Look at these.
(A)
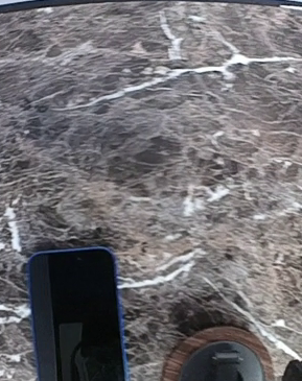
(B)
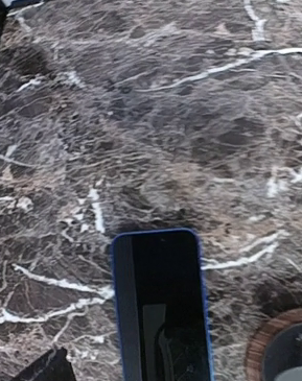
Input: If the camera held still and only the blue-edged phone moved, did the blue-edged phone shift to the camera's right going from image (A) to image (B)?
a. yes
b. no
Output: a.
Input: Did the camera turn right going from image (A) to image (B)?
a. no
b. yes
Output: a.
